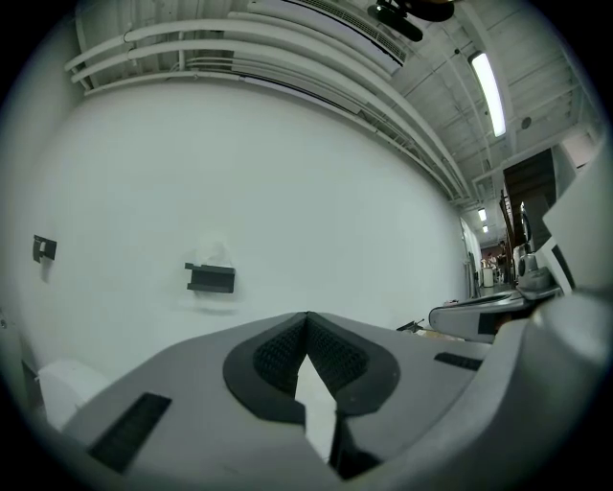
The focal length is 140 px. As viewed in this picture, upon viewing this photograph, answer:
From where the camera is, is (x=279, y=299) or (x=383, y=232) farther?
(x=383, y=232)

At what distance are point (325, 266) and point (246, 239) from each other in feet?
1.300

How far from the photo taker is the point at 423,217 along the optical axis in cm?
137.7

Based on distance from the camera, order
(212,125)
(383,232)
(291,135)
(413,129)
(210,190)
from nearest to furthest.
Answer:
1. (210,190)
2. (212,125)
3. (291,135)
4. (383,232)
5. (413,129)

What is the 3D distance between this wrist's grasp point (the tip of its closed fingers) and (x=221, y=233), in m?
0.578

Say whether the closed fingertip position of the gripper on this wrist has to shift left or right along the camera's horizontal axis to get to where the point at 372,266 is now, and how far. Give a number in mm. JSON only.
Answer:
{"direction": "right", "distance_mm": 418}

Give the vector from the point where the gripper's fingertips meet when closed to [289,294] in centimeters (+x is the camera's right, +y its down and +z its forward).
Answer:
(-7.2, 17.7, 50.7)

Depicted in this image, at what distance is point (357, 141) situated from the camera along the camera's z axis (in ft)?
3.776

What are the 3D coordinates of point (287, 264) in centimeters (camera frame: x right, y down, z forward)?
(-7.4, 9.7, 64.5)

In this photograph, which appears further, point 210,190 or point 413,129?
point 413,129

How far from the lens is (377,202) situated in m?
1.024

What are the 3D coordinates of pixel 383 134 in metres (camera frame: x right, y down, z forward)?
(0.853, -1.162, 1.224)

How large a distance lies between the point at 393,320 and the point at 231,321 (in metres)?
0.996

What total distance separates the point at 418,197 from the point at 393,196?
2.110 ft

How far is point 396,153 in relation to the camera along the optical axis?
1484 millimetres

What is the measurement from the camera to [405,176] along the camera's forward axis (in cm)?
141.0

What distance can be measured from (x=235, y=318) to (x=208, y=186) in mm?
589

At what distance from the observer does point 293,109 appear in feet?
3.028

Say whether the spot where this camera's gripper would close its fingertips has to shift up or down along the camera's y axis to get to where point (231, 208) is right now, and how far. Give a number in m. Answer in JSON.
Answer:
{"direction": "up", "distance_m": 0.206}

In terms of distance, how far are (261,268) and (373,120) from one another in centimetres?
187.2

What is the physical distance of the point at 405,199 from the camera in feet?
4.112

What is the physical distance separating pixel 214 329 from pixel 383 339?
0.634m

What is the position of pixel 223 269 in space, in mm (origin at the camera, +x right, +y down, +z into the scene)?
(-275, 93, 453)

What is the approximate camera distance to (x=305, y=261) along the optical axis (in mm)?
681

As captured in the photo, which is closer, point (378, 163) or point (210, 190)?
point (210, 190)

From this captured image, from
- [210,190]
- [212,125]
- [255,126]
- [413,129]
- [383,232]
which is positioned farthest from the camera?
[413,129]

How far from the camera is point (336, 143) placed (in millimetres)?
1005
